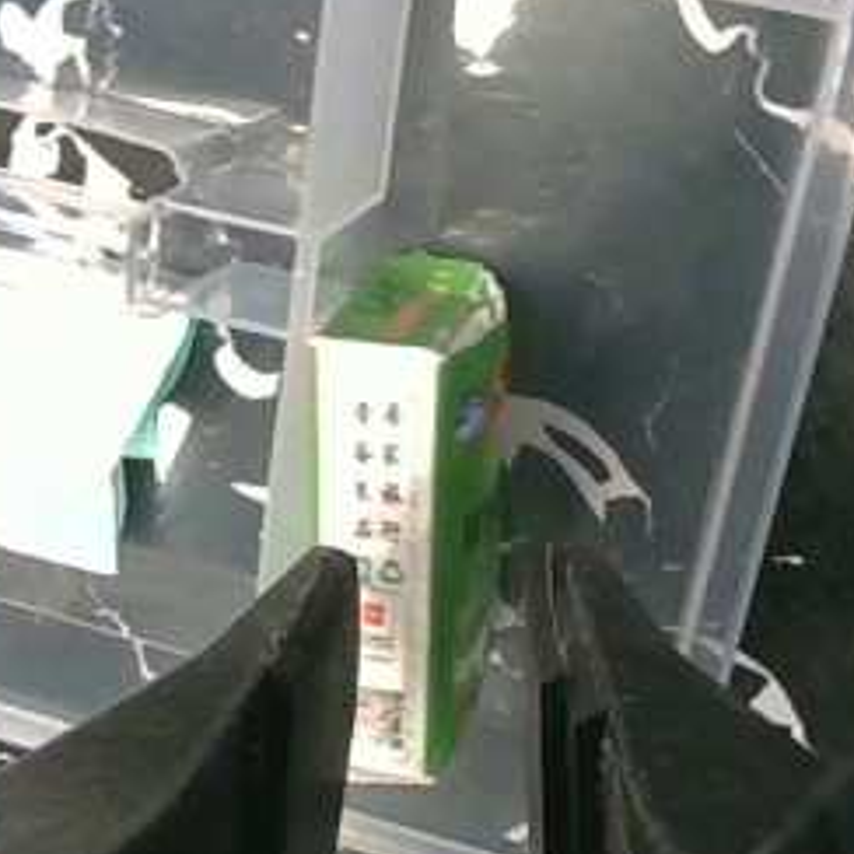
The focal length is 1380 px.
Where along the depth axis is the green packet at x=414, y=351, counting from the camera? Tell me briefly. In this image, the depth of the green packet at x=414, y=351 is roughly 15 centimetres.
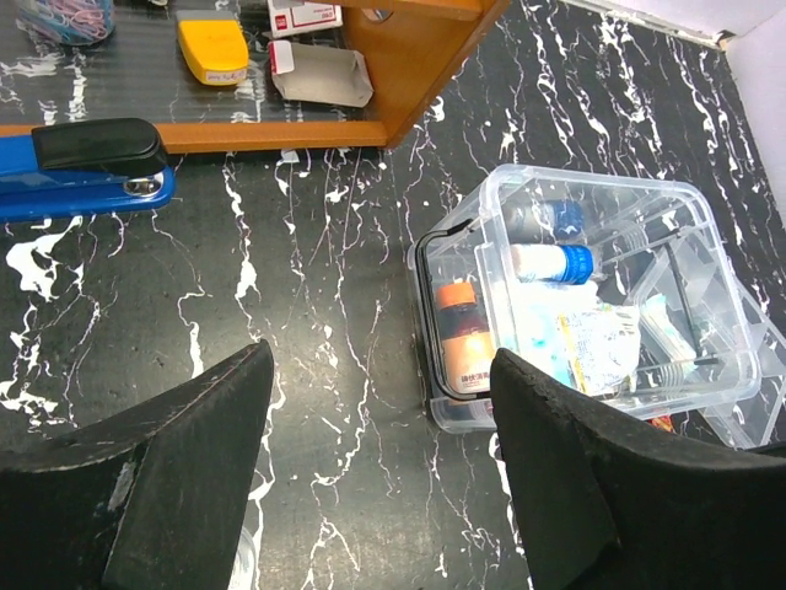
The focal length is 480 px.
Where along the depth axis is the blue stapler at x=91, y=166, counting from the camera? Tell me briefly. In this image, the depth of the blue stapler at x=91, y=166 is roughly 27 centimetres.
